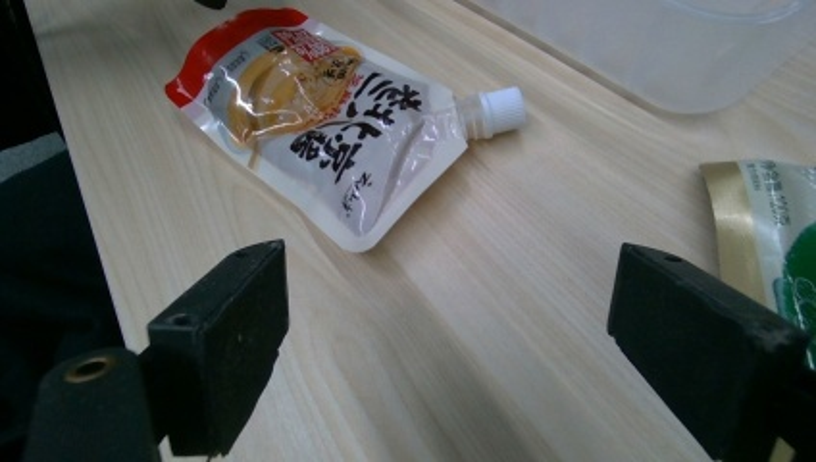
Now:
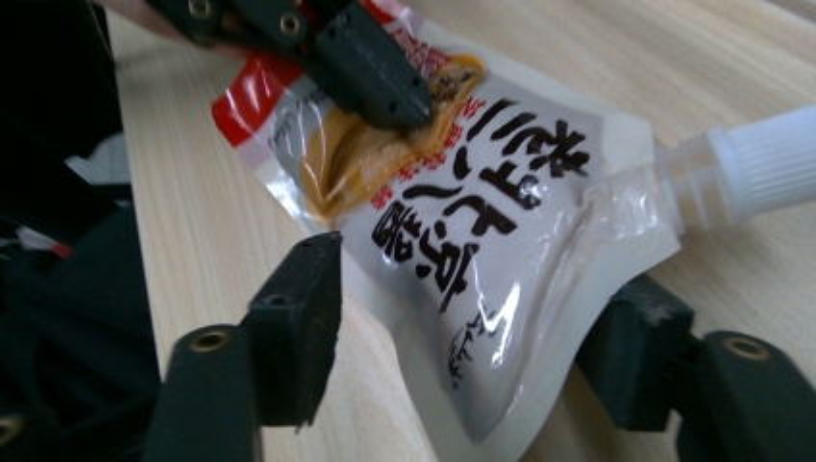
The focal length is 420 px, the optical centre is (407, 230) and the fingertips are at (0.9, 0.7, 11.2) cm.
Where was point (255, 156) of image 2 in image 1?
[194, 111]
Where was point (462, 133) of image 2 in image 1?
[351, 95]
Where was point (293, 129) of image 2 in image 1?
[221, 87]
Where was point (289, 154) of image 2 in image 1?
[219, 106]
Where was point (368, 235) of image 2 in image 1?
[287, 147]
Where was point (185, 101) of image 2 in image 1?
[123, 81]
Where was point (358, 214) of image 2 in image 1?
[277, 137]
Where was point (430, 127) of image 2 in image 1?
[331, 94]
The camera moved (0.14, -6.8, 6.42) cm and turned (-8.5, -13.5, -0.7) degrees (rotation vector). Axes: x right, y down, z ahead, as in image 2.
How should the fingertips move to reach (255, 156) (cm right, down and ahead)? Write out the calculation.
In image 1: (194, 111)
Lens distortion: small
Corrected for the turn = (194, 111) rotated by (8.5, 13.5, 0.7) degrees = (301, 52)
Shift in y = 52 - 156 = -104 px
Pixels from centre = 52 - 230 = -178 px
Depth = (focal length * move down - pixels from centre * move ahead) / shift = (420 * (-6.8) - (-178) * 6.42) / (-104) = (-2856 - (-1142.76)) / (-104) = -1713.24 / (-104) = 16.5 cm
Right of the camera = (x - centre x) * depth / focal length = (255 - 407) * 16.5 / 420 = -6.0 cm
Down from the camera = (y - centre y) * depth / focal length = (156 - 230) * 16.5 / 420 = -2.9 cm
Offset = (right, down, depth) - fingertips = (-6.0, -2.9, 16.5) - (0.9, 0.7, 11.2) = (-6.9, -3.6, 5.3) cm
Would closing now pinch that exact spot? no
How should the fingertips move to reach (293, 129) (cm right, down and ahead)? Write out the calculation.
In image 1: (221, 87)
Lens distortion: small
Corrected for the turn = (221, 87) rotated by (8.5, 13.5, 0.7) degrees = (325, 25)
Shift in y = 25 - 129 = -104 px
Pixels from centre = 25 - 230 = -205 px
Depth = (focal length * move down - pixels from centre * move ahead) / shift = (420 * (-6.8) - (-205) * 6.42) / (-104) = (-2856 - (-1316.1)) / (-104) = -1539.9 / (-104) = 14.8 cm
Right of the camera = (x - centre x) * depth / focal length = (293 - 407) * 14.8 / 420 = -4.0 cm
Down from the camera = (y - centre y) * depth / focal length = (129 - 230) * 14.8 / 420 = -3.6 cm
Offset = (right, down, depth) - fingertips = (-4.0, -3.6, 14.8) - (0.9, 0.7, 11.2) = (-4.9, -4.3, 3.6) cm
Would closing now pinch that exact spot? no
